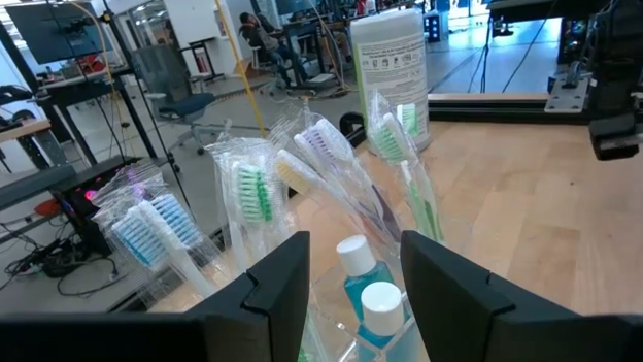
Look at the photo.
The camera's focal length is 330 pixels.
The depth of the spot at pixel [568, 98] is 22 inches.
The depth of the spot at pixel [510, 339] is 2 inches.
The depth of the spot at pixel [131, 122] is 131 inches.
